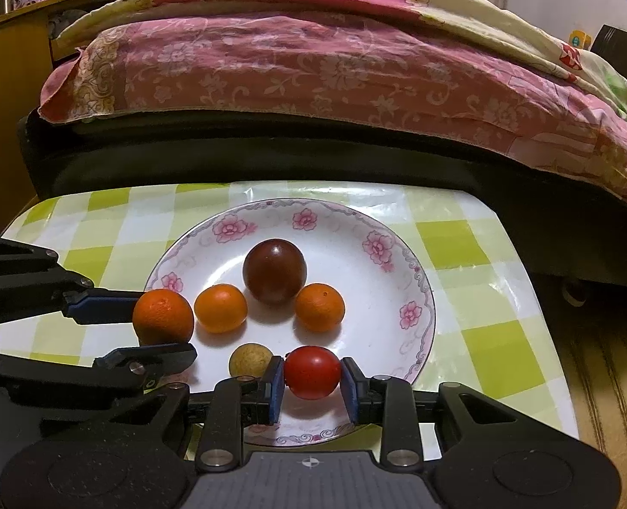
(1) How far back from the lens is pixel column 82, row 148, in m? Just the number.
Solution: 0.295
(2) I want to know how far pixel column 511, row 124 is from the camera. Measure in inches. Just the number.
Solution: 10.3
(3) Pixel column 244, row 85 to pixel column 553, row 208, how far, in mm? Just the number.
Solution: 378
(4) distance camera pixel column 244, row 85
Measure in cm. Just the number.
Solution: 26.5
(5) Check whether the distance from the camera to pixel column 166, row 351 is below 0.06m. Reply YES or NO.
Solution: NO.
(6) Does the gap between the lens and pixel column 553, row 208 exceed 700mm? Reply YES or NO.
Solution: NO.
